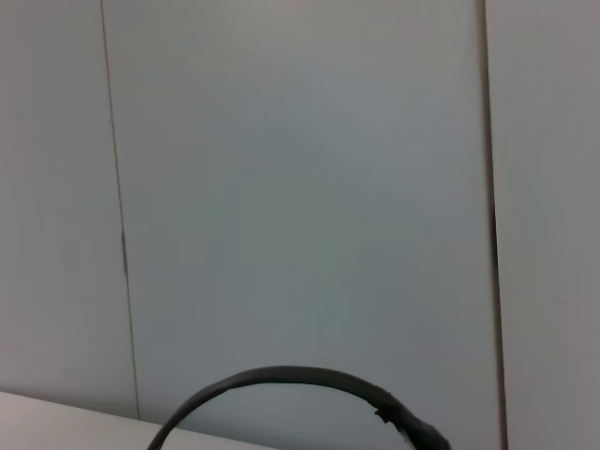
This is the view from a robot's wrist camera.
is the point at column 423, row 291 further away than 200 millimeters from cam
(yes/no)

Yes.

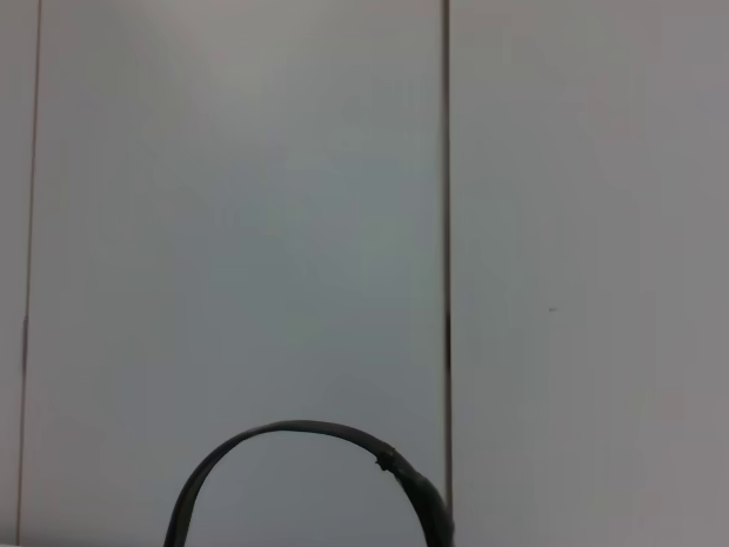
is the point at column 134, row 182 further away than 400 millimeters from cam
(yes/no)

Yes.

